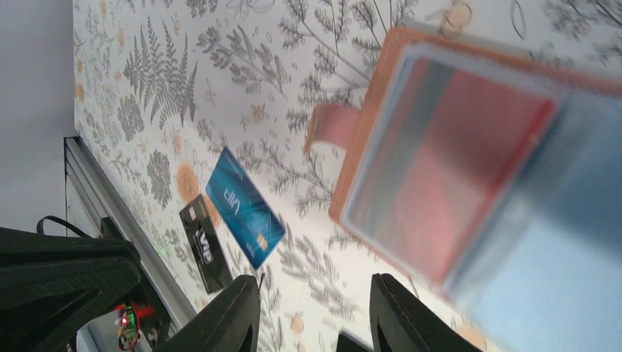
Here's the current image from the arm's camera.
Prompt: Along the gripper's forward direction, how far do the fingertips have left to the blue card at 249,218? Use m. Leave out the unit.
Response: 0.129

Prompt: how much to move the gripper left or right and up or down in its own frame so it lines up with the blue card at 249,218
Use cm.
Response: left: 5.3 / down: 5.7

